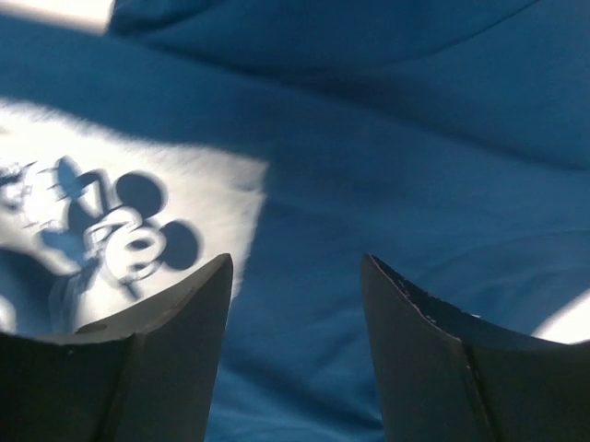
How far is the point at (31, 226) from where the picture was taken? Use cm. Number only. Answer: 19.9
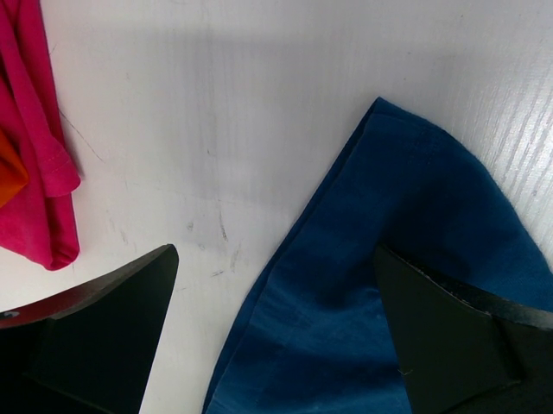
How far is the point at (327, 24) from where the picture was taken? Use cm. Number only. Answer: 11.9
